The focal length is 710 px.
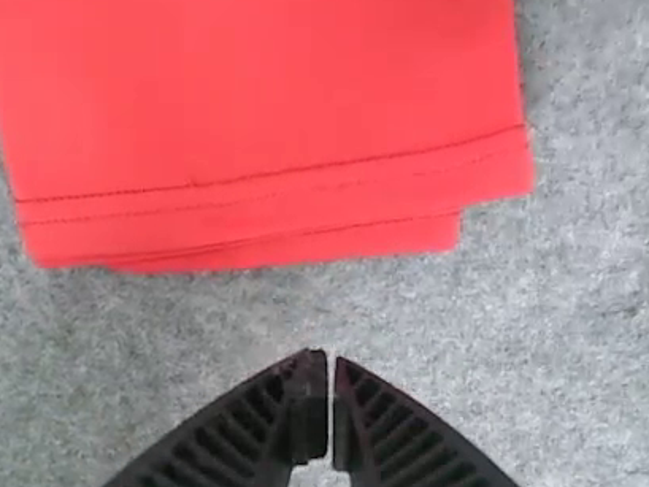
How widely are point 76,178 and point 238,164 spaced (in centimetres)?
4.7

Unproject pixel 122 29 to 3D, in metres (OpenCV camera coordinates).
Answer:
(-0.055, -0.059, 0.203)

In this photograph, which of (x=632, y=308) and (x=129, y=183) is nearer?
(x=129, y=183)

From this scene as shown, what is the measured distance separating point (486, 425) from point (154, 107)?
0.166 m

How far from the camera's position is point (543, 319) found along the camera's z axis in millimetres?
257

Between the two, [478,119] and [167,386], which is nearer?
[478,119]

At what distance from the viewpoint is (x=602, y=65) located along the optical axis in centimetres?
23.3

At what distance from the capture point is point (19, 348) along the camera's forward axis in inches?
9.93

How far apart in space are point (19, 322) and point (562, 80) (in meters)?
0.199

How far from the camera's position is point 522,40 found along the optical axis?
0.754 feet

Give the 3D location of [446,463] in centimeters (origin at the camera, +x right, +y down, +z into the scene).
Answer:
(1.7, 3.1, 10.0)

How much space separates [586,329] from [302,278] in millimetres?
107

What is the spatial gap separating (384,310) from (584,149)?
89mm

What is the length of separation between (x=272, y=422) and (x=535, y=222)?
0.525 feet

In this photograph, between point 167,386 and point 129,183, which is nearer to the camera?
point 129,183

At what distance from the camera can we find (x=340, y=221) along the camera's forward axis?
214 mm

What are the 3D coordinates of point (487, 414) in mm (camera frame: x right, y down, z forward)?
(62, 65, 267)

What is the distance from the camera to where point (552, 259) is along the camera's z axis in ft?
0.823

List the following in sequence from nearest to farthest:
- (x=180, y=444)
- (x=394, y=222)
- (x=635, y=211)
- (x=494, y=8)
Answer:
(x=180, y=444)
(x=494, y=8)
(x=394, y=222)
(x=635, y=211)

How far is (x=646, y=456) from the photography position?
27.4 cm

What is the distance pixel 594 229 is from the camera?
0.815ft

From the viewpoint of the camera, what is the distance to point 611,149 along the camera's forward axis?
0.241 m

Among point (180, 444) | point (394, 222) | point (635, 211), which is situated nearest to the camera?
point (180, 444)
